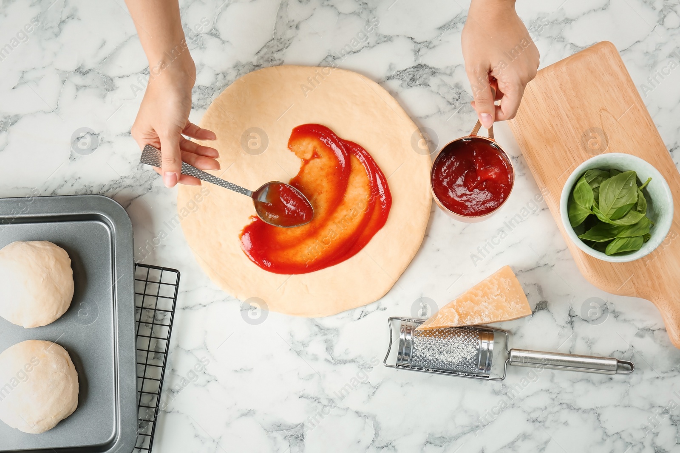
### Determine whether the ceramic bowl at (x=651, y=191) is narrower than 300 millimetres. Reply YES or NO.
YES.

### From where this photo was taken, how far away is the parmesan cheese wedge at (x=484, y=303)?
Roughly 588 millimetres.

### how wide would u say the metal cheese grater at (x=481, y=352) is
Roughly 58 millimetres.

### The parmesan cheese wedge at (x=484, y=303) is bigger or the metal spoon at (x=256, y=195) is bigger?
The metal spoon.

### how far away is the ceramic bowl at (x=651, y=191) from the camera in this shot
Roughly 528 millimetres.

